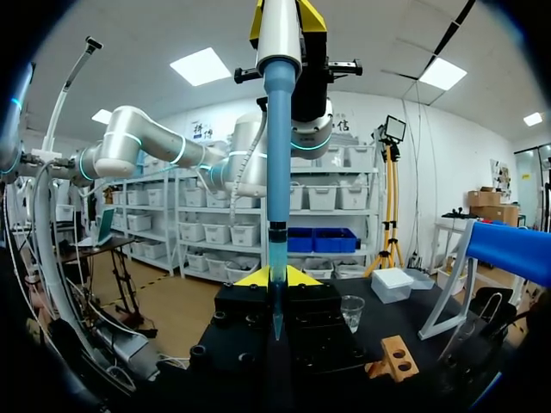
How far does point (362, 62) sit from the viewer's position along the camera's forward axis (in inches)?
58.48

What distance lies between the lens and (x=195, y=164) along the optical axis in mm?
602

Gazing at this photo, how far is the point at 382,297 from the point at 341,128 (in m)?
2.25

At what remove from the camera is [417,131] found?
6.564 ft

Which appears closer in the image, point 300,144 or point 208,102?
point 300,144

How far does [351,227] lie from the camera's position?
86.00 inches

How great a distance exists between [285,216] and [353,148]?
1.87 metres

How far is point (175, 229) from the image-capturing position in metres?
2.40

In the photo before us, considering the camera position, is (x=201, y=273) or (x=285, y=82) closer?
(x=285, y=82)

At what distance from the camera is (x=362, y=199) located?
1623 millimetres

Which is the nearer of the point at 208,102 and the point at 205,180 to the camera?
the point at 205,180

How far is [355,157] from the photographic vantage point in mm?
1701

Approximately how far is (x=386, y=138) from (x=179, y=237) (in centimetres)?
258.6

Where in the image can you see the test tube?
(275, 249)

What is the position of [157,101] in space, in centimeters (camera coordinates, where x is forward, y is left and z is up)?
(218.7, 201.3, 164.3)

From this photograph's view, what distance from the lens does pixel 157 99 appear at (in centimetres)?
210.6

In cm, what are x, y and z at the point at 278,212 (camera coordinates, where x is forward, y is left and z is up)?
(7.5, 0.0, -0.5)

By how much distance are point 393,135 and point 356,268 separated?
143.8 cm
